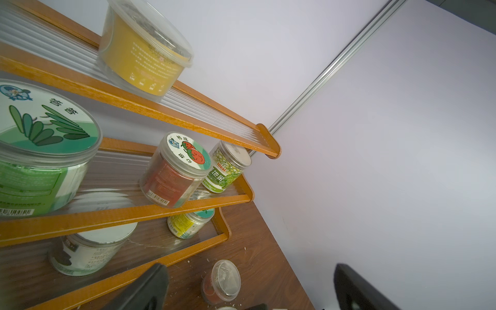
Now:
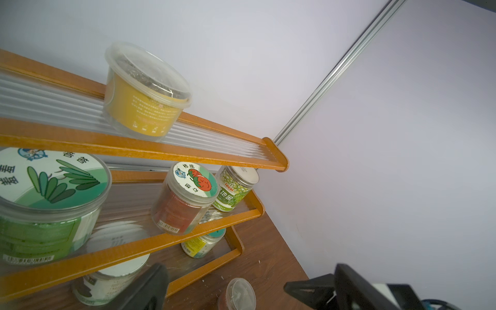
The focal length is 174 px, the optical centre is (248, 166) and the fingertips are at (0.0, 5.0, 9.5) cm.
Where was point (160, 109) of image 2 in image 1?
[160, 62]
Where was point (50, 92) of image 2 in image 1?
[38, 27]
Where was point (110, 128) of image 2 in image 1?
[105, 77]
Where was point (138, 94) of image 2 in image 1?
[139, 41]
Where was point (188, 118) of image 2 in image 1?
[185, 89]
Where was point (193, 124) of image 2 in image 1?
[190, 96]
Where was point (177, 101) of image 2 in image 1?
[180, 58]
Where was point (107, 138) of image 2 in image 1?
[102, 85]
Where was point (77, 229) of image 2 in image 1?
[62, 181]
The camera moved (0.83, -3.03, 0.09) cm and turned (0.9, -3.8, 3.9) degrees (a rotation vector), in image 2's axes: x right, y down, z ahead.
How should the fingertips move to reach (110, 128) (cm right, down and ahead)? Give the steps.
Same point in image 1: (105, 77)
Lens distortion: small, but non-square pixels can throw off triangulation
Estimated depth ~ 16.7 cm
Right of the camera ~ -13.2 cm
Down from the camera ~ -3.5 cm
From the fingertips = (right, down, depth) - fingertips = (-13.2, -3.5, 16.7) - (0.0, 5.0, 9.5) = (-13.2, -8.5, 7.2) cm
Is that point where the fingertips would close? no
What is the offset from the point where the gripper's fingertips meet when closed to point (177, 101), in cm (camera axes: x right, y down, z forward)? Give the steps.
Same point in image 1: (180, 58)
Lens distortion: small
Without the rotation = (180, 58) rotated by (-0.9, 3.8, -3.9) degrees = (187, 69)
Disparity in y = 69 - 101 = -32 px
Pixels from centre = 69 - 166 = -97 px
Depth = (focal length * move down - pixels from centre * move ahead) / disparity = (174 * (-3.03) - (-97) * 0.09) / (-32) = (-527.22 - (-8.73)) / (-32) = -518.49 / (-32) = 16.2 cm
Right of the camera ~ -6.5 cm
Down from the camera ~ -5.6 cm
From the fingertips = (right, down, depth) - fingertips = (-6.5, -5.6, 16.2) - (0.0, 5.0, 9.5) = (-6.5, -10.6, 6.7) cm
Is that point where the fingertips would close? no
